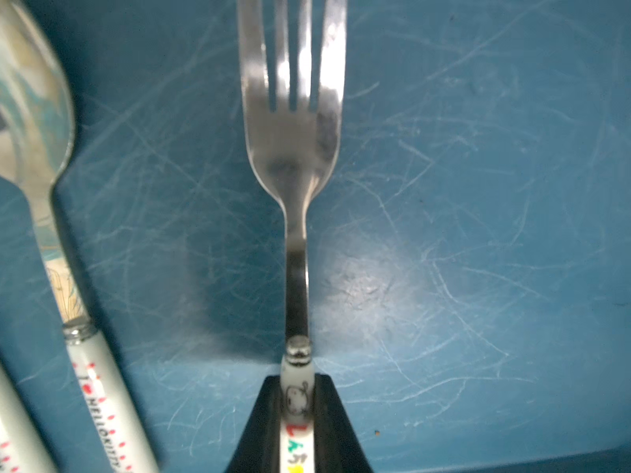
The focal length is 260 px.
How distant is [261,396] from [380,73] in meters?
0.097

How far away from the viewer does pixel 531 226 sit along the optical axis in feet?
0.342

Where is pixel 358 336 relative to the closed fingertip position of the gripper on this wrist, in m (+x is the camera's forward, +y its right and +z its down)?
(0.013, 0.024, -0.013)

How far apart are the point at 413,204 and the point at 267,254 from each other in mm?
53

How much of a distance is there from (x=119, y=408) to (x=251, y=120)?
10.4 centimetres

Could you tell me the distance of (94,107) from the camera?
0.069 m

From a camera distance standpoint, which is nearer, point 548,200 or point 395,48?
point 395,48

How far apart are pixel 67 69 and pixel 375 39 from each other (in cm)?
8.4

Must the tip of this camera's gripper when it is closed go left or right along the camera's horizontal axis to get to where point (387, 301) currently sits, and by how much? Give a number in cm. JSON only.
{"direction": "right", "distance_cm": 3.4}

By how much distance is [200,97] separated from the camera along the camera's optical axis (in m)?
0.073

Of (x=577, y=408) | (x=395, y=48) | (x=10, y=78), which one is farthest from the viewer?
(x=577, y=408)

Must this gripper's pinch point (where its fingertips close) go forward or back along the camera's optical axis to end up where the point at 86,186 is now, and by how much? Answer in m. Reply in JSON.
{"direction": "back", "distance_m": 0.020}

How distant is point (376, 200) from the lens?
3.58 inches

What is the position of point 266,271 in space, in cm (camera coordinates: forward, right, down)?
(9.2, -1.7, 1.2)

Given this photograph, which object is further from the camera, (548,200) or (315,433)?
(548,200)

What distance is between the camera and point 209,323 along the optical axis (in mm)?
95

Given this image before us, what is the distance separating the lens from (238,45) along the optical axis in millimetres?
71

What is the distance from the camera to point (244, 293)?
9.4cm

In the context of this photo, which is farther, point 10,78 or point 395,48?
point 395,48

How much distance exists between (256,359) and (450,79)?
0.368 feet

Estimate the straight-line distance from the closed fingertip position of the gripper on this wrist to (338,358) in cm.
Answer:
2.2

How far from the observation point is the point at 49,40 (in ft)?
0.207

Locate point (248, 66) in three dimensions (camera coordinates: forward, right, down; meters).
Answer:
(0.072, -0.019, -0.044)

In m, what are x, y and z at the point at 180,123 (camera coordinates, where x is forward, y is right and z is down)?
(0.074, -0.039, -0.030)

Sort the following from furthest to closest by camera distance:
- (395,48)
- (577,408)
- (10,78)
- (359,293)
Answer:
(577,408), (359,293), (395,48), (10,78)

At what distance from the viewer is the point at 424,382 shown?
12.2 cm

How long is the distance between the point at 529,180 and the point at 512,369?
0.082 metres
